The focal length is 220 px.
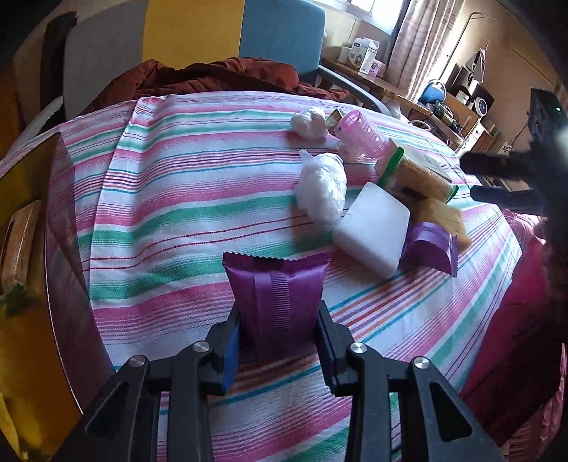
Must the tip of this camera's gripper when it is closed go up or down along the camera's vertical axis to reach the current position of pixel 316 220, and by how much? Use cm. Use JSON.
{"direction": "up", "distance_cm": 5.7}

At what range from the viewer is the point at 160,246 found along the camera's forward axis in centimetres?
13.6

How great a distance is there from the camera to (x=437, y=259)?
0.156 metres

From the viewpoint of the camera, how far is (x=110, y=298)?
0.111 meters

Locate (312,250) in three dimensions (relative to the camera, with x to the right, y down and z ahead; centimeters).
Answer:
(2.5, 0.2, 16.2)

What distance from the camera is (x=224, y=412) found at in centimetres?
9.0

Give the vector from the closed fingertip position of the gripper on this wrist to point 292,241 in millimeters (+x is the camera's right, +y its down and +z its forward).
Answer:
(10, -40, 32)

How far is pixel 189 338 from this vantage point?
4.29 inches

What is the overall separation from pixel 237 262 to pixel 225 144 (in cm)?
16.8

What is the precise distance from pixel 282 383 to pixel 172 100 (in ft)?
1.292

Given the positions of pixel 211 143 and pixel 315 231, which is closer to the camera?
pixel 315 231

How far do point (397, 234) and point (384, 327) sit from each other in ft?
0.265

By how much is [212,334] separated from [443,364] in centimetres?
18.7

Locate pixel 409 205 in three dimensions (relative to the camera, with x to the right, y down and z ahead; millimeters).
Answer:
(154, -51, 222)

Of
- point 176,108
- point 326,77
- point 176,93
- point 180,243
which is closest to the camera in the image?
point 180,243

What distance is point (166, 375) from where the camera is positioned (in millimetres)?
62

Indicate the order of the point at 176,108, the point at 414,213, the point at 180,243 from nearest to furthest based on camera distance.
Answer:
the point at 180,243 < the point at 414,213 < the point at 176,108

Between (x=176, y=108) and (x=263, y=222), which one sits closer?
(x=263, y=222)

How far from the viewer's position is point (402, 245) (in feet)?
0.534

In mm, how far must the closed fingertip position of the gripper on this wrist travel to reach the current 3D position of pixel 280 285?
38

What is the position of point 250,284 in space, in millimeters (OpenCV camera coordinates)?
(-13, 16, 97)

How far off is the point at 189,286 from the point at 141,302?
0.119 ft

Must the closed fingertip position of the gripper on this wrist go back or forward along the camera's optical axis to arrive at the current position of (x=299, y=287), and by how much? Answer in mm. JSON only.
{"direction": "back", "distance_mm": 33}

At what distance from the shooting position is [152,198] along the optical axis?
0.158m

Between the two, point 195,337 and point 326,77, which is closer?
point 195,337

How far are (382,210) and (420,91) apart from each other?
1.748 meters

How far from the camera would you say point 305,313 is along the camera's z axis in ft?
0.316
